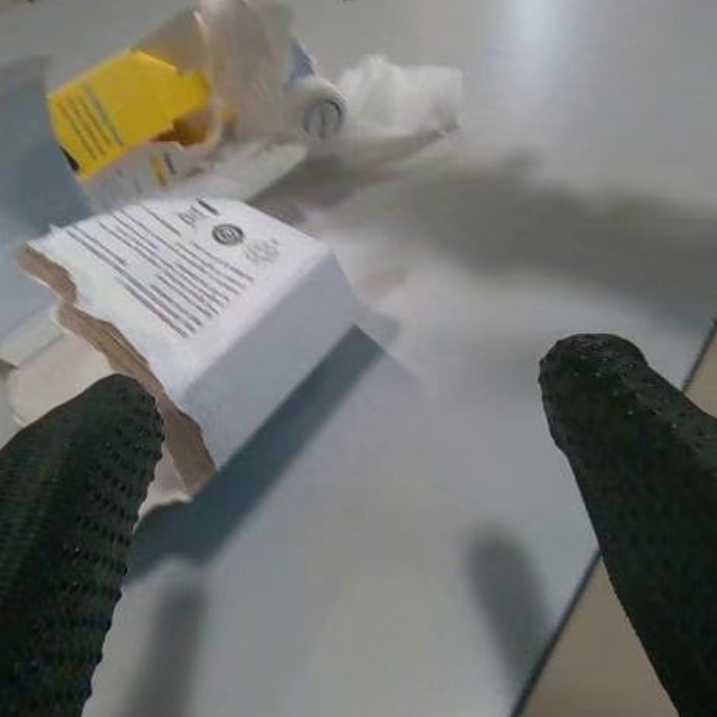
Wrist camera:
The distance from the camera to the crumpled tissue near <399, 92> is 30.8cm.
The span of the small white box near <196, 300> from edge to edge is 7.5cm.
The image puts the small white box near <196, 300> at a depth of 17.8cm.
